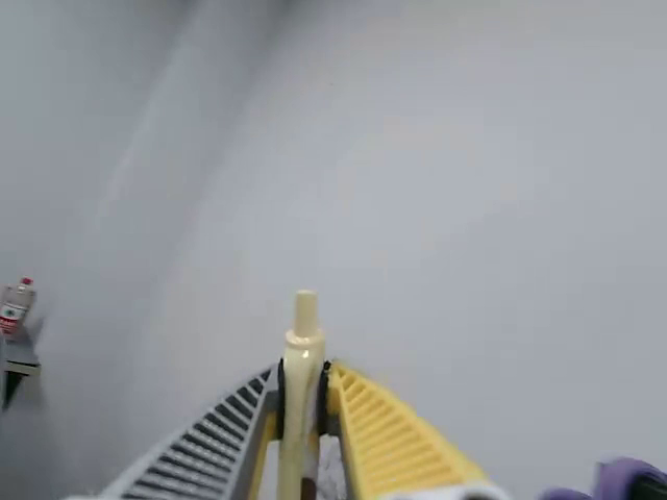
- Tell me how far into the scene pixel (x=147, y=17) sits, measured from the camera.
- About 1928 millimetres
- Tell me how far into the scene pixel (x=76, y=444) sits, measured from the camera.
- About 1594 millimetres
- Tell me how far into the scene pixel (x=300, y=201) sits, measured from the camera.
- About 1376 millimetres
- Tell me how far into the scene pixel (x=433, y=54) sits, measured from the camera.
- About 1226 millimetres
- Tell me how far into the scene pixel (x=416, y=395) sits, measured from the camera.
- About 857 millimetres
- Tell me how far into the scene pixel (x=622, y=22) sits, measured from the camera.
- About 881 millimetres
